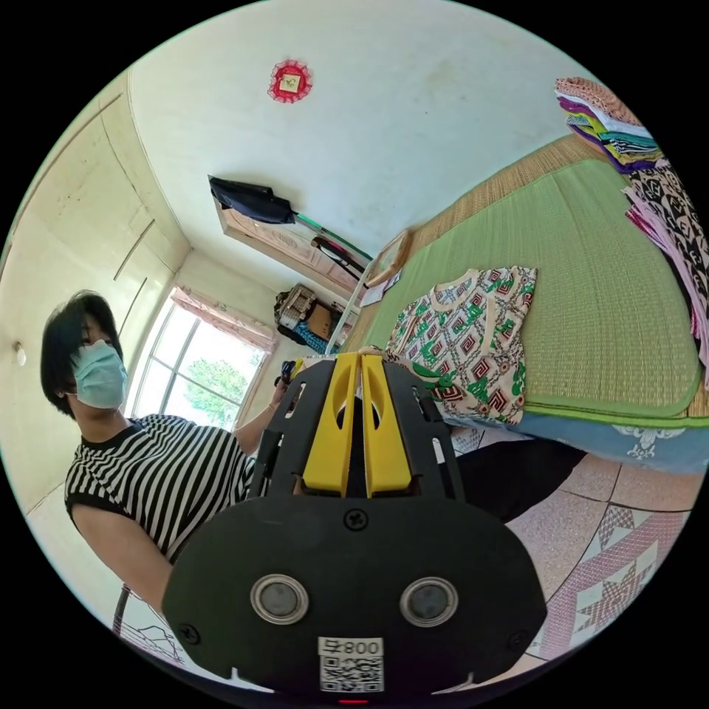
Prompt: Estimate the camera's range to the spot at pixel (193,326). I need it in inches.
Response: 124.6 inches.

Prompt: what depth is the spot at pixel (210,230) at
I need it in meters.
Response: 2.355 meters.

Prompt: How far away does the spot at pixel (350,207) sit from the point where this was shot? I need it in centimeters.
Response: 143.5 centimeters.

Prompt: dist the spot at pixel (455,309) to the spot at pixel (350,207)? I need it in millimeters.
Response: 1392 millimeters.

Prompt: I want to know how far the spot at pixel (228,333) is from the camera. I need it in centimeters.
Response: 322.3 centimeters.

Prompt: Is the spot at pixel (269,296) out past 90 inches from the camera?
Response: Yes.

